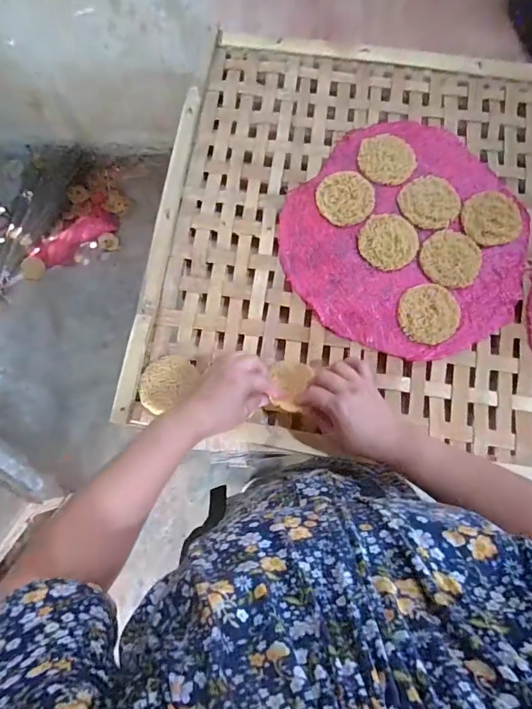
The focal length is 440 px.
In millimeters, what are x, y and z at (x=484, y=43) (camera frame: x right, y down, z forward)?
(350, -498, 710)

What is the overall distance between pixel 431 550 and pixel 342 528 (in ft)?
0.194

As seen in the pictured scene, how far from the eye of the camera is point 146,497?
40.2cm

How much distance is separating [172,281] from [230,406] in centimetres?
22.5

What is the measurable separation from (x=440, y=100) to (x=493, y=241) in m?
0.240

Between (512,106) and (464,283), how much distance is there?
30.4 cm

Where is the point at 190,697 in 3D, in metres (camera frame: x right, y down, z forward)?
(-0.035, 0.158, 0.204)

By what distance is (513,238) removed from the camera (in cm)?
60.1

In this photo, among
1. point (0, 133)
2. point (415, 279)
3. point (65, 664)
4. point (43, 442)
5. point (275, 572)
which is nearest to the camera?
point (65, 664)

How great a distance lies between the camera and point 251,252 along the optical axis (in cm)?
61.2

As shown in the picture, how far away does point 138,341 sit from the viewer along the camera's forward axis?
575 mm

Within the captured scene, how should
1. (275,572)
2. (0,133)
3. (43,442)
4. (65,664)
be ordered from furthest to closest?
(0,133) > (43,442) > (275,572) > (65,664)

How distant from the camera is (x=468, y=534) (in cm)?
29.3

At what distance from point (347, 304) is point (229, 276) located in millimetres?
164

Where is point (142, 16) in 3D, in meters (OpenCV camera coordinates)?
(-0.290, -0.794, 1.041)

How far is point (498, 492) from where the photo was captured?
419 mm

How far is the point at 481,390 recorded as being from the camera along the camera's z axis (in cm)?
56.9

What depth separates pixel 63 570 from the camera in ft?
1.117

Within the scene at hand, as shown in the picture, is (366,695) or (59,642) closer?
(366,695)

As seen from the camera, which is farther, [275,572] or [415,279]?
[415,279]

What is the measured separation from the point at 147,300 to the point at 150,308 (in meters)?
0.011

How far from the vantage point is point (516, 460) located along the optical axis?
0.545 meters

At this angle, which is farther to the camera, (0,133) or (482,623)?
(0,133)
